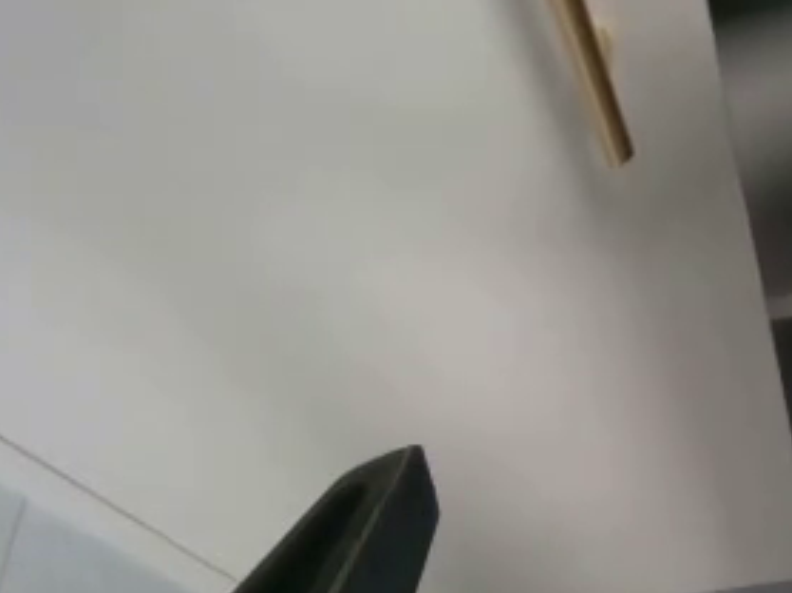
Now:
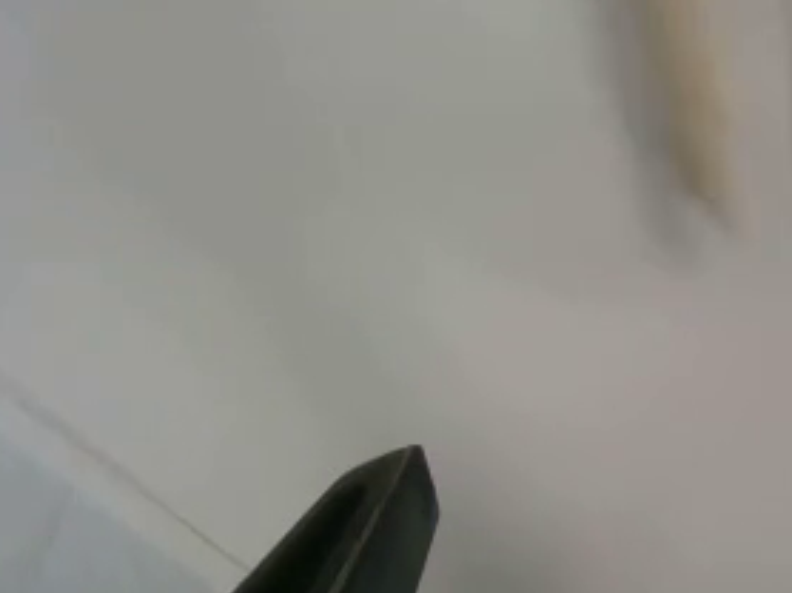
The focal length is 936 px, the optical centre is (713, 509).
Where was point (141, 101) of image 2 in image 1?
[22, 94]
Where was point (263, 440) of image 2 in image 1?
[211, 436]
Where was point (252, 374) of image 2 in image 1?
[187, 370]
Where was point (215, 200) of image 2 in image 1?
[117, 193]
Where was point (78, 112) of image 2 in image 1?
out of view
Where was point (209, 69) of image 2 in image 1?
[85, 55]
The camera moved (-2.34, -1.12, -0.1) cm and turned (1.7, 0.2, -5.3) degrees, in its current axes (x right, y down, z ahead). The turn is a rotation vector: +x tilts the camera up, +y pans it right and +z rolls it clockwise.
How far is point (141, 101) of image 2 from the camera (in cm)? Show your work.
In image 1: (22, 94)
Lens distortion: too large to triangulate
Estimated depth ≈ 29.4 cm
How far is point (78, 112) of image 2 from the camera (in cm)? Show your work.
In image 1: out of view, so can't triangulate
Estimated depth ≈ 29.7 cm
